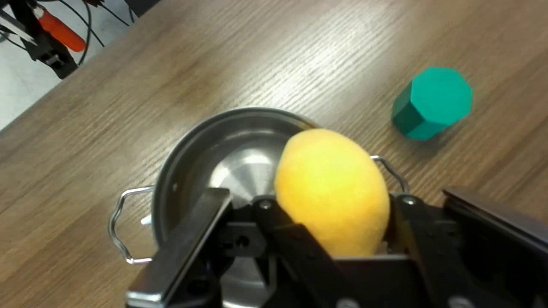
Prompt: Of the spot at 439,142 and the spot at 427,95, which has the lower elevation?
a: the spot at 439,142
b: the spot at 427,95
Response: a

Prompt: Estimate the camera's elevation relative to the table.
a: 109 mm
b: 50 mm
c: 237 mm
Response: c

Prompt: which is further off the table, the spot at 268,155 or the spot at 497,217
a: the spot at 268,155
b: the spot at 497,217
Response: b

